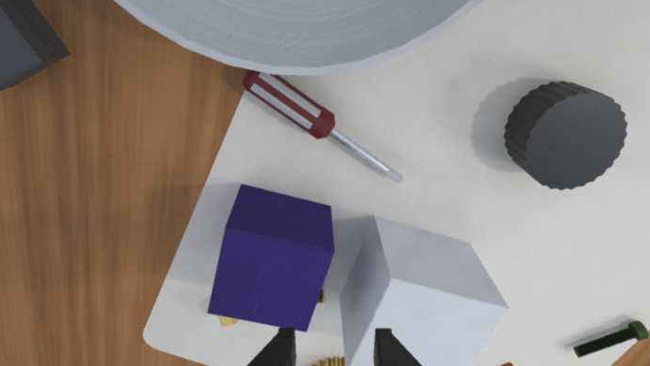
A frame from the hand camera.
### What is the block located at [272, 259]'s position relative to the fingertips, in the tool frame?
Looks like 1.1 inches to the left, 0.1 inches up and 1.9 inches forward.

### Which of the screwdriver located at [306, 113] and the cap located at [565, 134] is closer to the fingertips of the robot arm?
The screwdriver — that one's closer.

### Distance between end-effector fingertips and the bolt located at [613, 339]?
Looks like 9.2 inches.

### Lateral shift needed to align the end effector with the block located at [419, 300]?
It's 1.5 inches to the right.

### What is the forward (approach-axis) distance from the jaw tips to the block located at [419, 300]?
Something like 1.6 inches.

